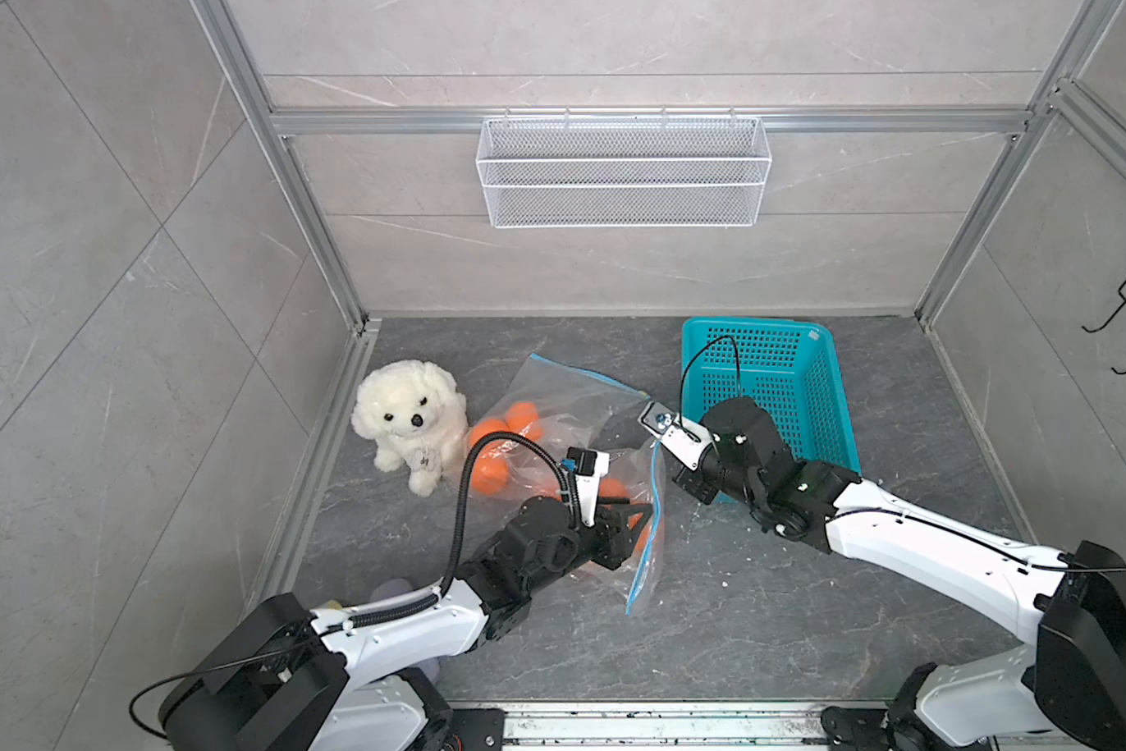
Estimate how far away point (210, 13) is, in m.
0.803
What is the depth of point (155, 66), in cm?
73.2
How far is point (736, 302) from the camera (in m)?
1.247
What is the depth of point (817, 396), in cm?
103.2
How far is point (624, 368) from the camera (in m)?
1.139
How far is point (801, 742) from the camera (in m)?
0.762
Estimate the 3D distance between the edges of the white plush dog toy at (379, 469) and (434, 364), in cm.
23.1
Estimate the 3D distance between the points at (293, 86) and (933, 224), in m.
1.109
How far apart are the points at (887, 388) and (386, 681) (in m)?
0.940
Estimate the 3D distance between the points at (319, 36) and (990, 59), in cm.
97.8
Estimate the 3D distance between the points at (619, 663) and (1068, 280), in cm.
87.2
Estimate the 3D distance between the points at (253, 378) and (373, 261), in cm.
33.6
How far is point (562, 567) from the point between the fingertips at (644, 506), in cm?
16.1
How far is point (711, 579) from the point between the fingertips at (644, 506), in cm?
18.0
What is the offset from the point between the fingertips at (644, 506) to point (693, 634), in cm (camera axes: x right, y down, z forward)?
7.0, 18.5, 2.3
